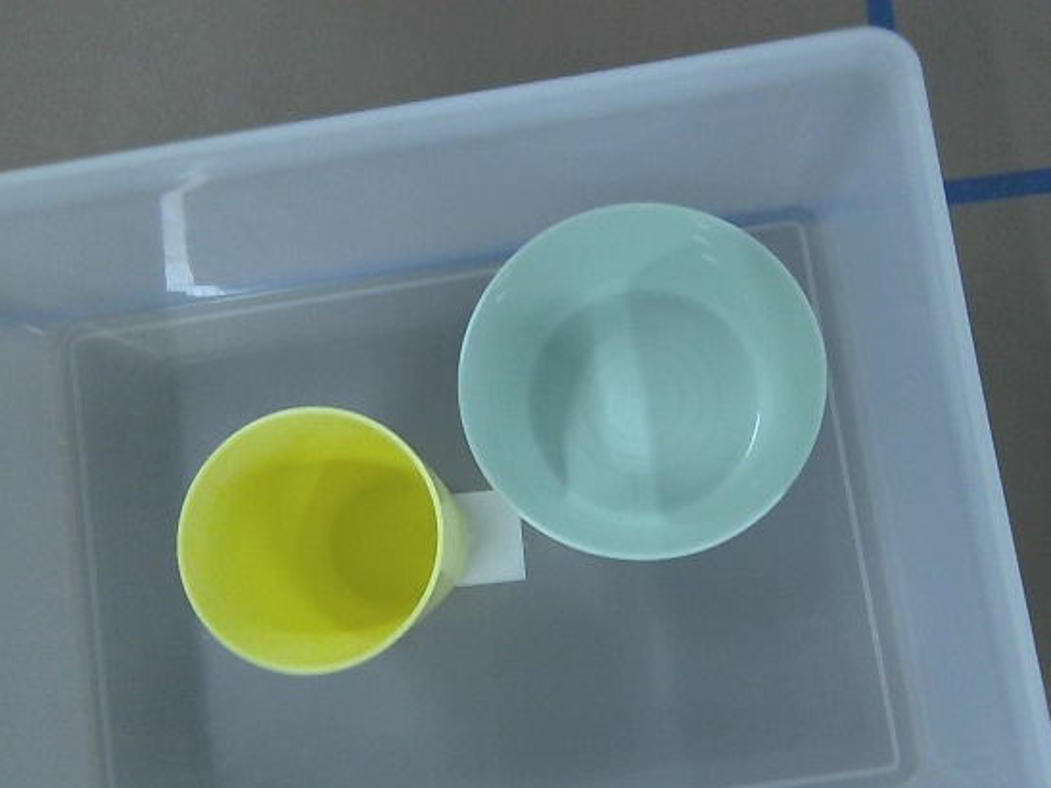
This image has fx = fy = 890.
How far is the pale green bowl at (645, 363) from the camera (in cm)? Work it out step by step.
Real size ≈ 11.9 cm
Opposite edges: (517, 505), (769, 253)
Size in pixels = √((769 − 517)² + (505 − 253)²) = 356 px
Depth = focal length × real size ÷ size in pixels = 890 × 11.9 ÷ 356 = 29.8 cm
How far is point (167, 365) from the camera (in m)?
0.343
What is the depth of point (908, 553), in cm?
30.8
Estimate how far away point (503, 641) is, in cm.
32.7
